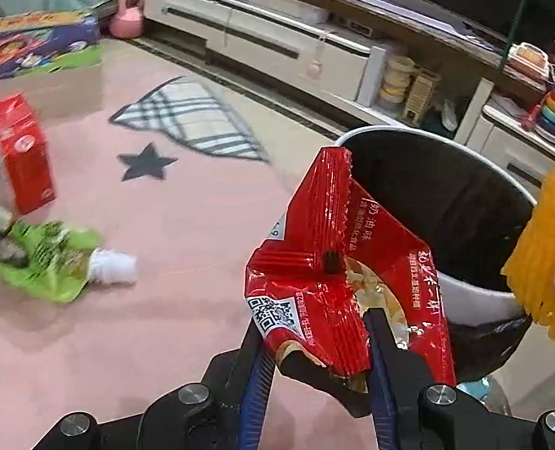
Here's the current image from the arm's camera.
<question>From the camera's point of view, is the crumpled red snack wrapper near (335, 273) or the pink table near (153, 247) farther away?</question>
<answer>The pink table.</answer>
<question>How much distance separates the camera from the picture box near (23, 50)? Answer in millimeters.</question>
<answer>301 millimetres.</answer>
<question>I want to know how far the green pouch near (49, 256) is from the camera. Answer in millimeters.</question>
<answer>187 millimetres.</answer>
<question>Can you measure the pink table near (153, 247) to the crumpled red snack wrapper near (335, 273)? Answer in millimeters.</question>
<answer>143 millimetres.</answer>
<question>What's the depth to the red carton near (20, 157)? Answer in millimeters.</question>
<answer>204 millimetres.</answer>
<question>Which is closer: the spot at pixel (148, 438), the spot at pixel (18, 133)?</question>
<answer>The spot at pixel (148, 438).</answer>
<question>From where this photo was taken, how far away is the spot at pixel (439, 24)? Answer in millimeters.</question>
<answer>1136 millimetres.</answer>
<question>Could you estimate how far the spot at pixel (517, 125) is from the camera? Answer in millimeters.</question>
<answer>1012 millimetres.</answer>
